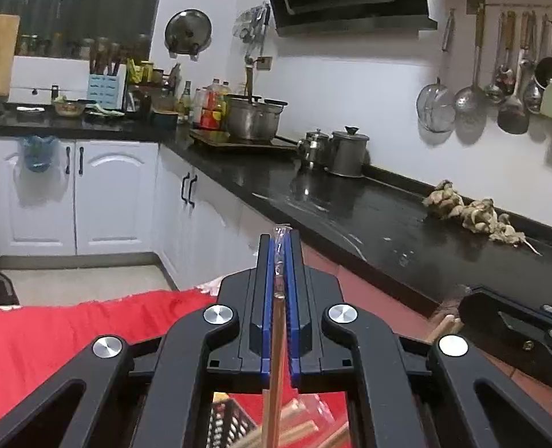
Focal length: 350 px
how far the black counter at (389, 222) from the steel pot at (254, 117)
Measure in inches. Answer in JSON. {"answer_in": 31.4}
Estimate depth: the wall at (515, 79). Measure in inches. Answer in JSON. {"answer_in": 30.2}
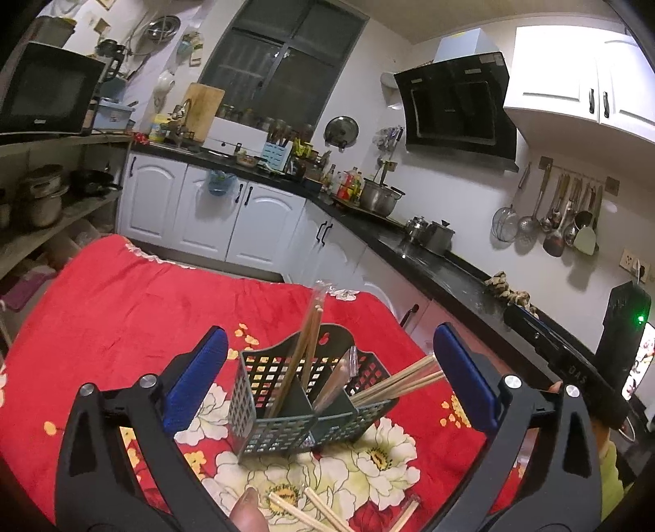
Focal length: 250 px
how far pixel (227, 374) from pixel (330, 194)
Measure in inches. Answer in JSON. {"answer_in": 67.1}
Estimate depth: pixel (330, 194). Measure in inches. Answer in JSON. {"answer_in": 73.8}
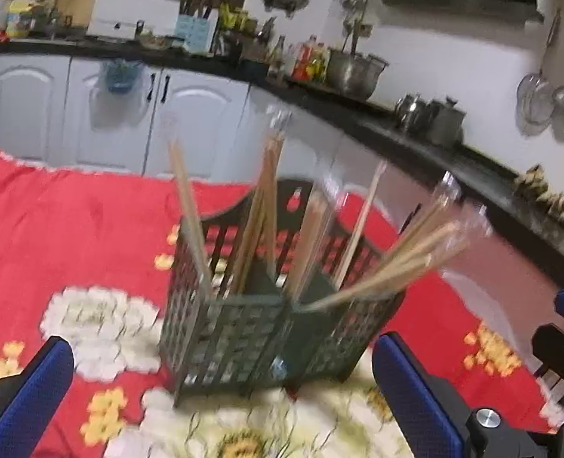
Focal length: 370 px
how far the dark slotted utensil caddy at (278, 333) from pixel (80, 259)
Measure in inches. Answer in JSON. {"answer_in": 9.1}
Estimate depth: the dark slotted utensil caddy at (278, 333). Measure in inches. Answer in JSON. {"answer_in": 9.9}
